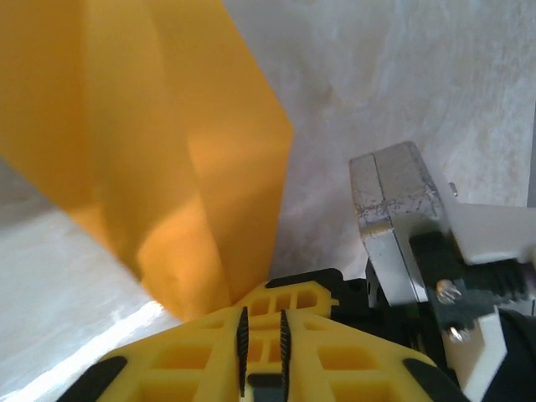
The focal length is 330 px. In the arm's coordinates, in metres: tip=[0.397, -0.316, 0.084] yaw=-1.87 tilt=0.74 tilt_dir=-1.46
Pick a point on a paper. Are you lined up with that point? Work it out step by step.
Paper: pixel (167, 151)
Spot straight below the gripper: (170, 261)
Gap right in the image ≈ 0.001 m
Gap up in the image ≈ 0.046 m
Image right, in the arm's axes = (cos(yaw), sin(yaw)) = (cos(-1.87), sin(-1.87)) = (-0.295, -0.956)
Image up, in the arm's axes = (-sin(yaw), cos(yaw)) = (0.956, -0.295)
Move = gap right × image right + gap up × image up = 0.001 × (-0.295, -0.956) + 0.046 × (0.956, -0.295) = (0.044, -0.015) m
Target = tip + move = (0.397, -0.316) + (0.044, -0.015) = (0.441, -0.331) m
Length of the move = √(0.044² + (-0.015)²) = 0.046 m
Lined up (within 0.02 m)? 0.046 ≥ 0.02, so no
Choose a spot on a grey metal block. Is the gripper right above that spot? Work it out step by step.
Grey metal block: pixel (394, 208)
Spot straight below the gripper: (170, 261)
Gap right in the image ≈ 0.029 m
Gap up in the image ≈ 0.033 m
Image right, in the arm's axes = (cos(yaw), sin(yaw)) = (cos(-1.87), sin(-1.87)) = (-0.295, -0.956)
Image up, in the arm's axes = (-sin(yaw), cos(yaw)) = (0.956, -0.295)
Move = gap right × image right + gap up × image up = 0.029 × (-0.295, -0.956) + 0.033 × (0.956, -0.295) = (0.023, -0.037) m
Target = tip + move = (0.397, -0.316) + (0.023, -0.037) = (0.420, -0.353) m
Length of the move = √(0.023² + (-0.037)²) = 0.044 m
Lined up (within 0.02 m)? 0.044 ≥ 0.02, so no
